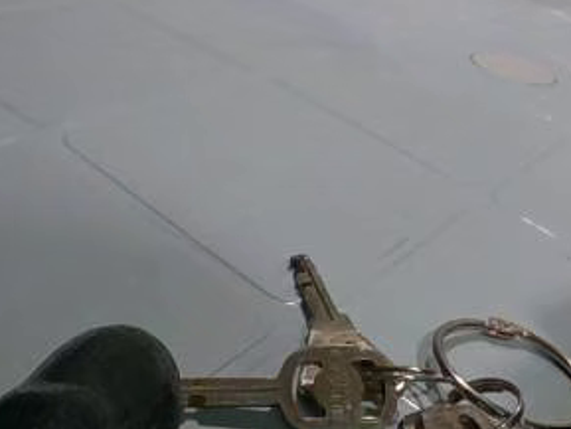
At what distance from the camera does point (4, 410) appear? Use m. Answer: approx. 0.075 m
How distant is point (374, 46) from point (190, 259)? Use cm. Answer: approx. 25.3 cm
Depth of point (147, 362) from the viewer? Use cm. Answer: approx. 9.5 cm
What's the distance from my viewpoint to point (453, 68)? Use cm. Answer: approx. 41.9 cm
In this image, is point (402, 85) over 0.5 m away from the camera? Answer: nope
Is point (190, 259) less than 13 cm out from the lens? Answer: nope
